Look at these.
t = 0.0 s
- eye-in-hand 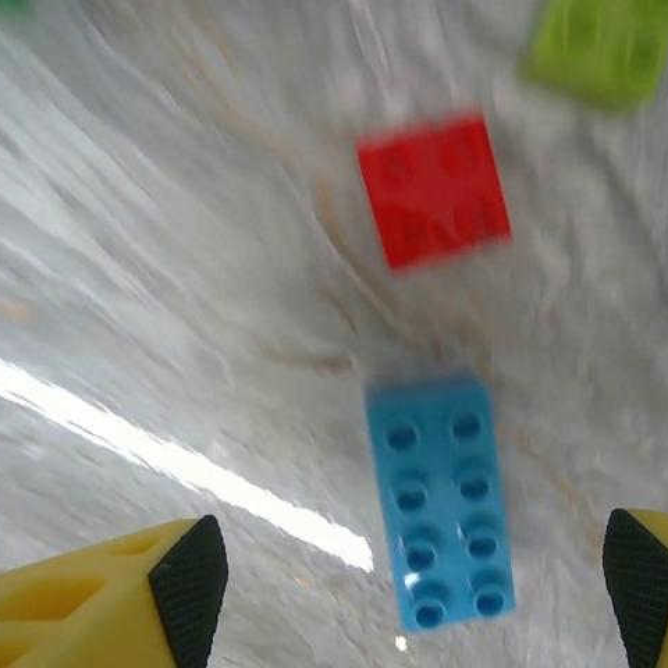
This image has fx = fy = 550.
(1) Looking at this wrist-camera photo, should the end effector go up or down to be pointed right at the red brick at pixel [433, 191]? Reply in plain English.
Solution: Up, in the image.
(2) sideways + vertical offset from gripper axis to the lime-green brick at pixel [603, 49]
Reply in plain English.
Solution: Approximately 4.5 cm right and 7.8 cm up.
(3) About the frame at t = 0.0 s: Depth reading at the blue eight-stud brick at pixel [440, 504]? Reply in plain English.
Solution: Looks like 14.2 cm.
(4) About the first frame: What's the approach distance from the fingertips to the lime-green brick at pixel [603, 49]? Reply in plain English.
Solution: I'd say 7.4 cm.
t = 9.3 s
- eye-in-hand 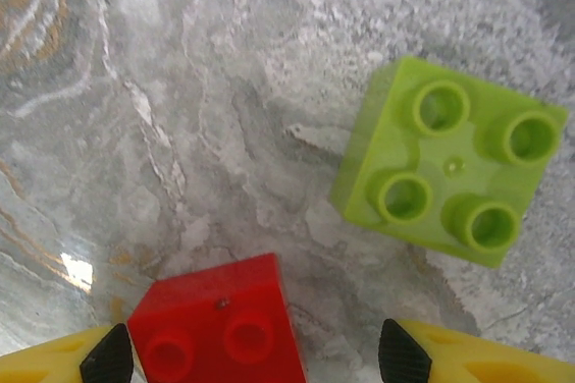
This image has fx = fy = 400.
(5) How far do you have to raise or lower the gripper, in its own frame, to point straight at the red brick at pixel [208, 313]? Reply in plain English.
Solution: A correction of 1.7 cm up.
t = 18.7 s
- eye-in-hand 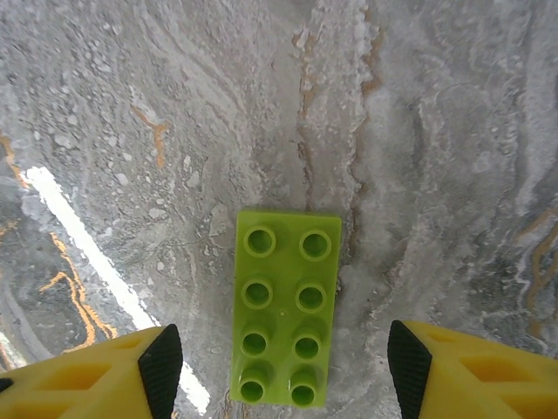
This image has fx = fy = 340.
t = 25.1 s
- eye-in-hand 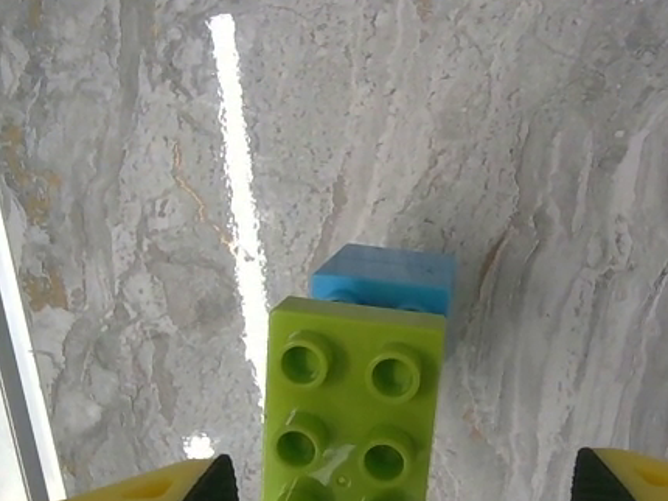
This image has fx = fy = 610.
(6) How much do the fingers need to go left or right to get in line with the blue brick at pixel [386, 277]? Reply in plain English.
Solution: Just about 0.3 cm left.
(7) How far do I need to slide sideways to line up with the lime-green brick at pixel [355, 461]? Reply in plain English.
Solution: Should be 0.9 cm left.
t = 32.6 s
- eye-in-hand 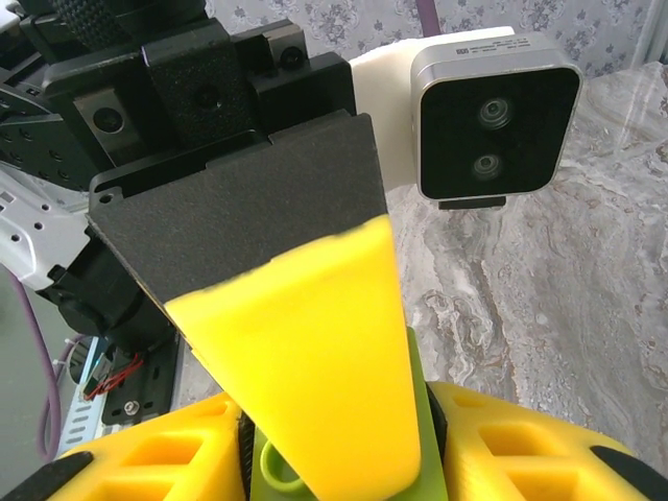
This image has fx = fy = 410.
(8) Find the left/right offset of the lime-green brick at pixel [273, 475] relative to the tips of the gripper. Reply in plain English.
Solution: Should be 1.2 cm left.
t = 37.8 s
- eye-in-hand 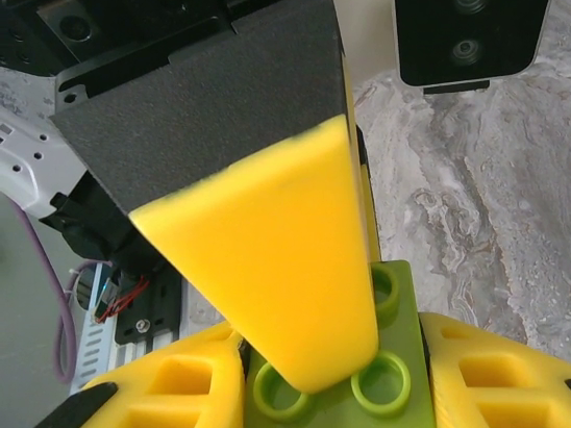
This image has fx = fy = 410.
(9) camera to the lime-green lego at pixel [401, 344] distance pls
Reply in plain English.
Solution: Around 7.2 cm.
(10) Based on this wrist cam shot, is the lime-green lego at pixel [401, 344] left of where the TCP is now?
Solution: No
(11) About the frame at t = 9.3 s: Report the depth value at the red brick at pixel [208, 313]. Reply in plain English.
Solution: That's 7.8 cm.
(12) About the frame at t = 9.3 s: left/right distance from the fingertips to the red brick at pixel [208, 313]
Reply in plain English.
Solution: About 0.9 cm left, I think.
